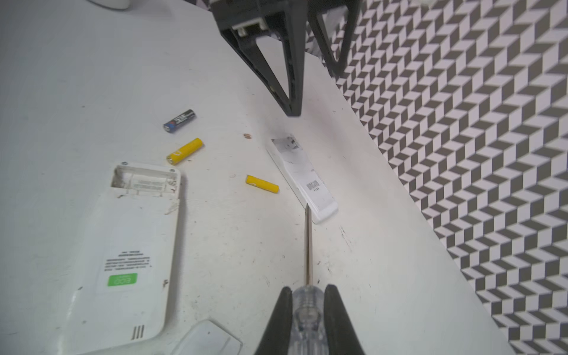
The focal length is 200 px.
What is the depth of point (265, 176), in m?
0.279
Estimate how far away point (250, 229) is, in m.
0.225
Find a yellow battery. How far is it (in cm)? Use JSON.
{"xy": [182, 153], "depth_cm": 22.3}
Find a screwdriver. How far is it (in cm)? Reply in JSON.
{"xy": [288, 335], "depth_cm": 6.2}
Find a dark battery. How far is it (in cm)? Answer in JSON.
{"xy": [178, 121], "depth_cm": 24.5}
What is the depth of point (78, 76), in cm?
21.7
